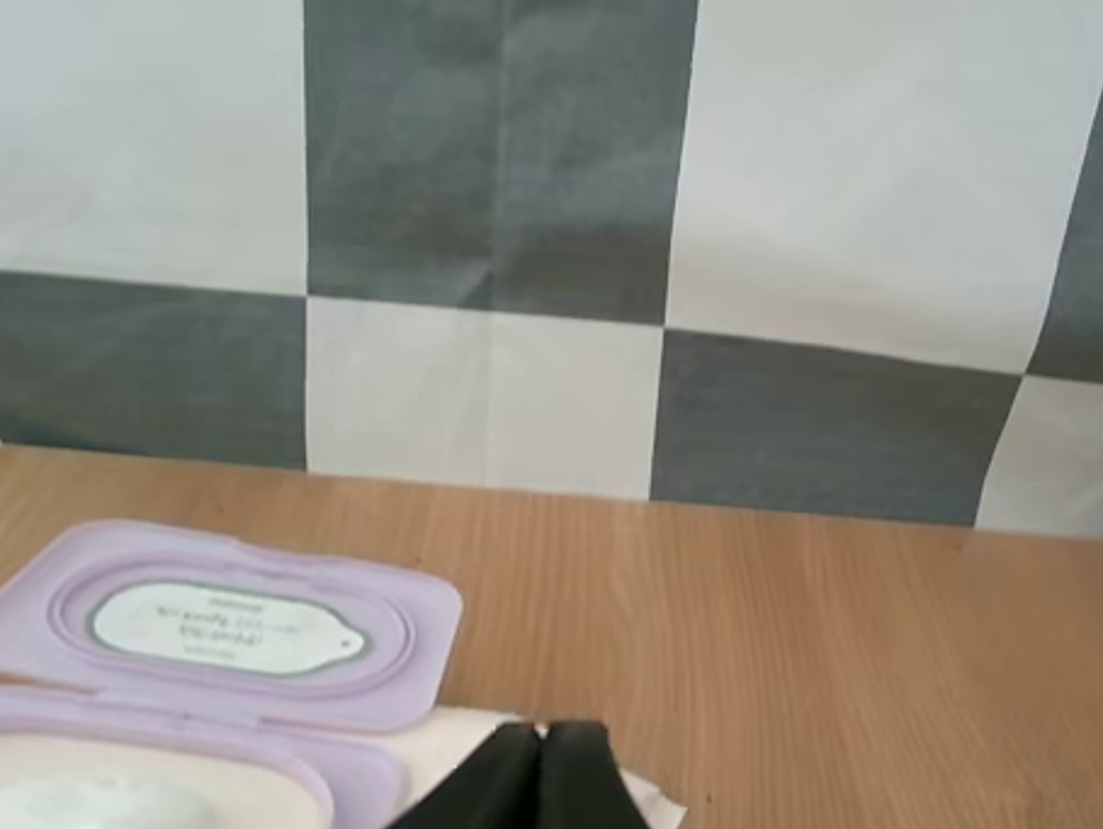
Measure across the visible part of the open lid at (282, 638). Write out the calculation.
True span: about 11.0 cm
Edges: (3, 588), (443, 667)
Apparent span = sqrt((443 - 3)^2 + (667 - 588)^2) = 447 px
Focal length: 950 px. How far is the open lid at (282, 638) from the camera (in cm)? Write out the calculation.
Depth = focal length * true span / apparent span = 950 * 11.0 / 447 = 23.4 cm
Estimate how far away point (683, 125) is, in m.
0.374
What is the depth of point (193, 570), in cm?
25.9
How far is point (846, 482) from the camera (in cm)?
43.6
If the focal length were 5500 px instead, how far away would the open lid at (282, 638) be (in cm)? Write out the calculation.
Depth = focal length * true span / apparent span = 5500 * 11.0 / 447 = 135.3 cm
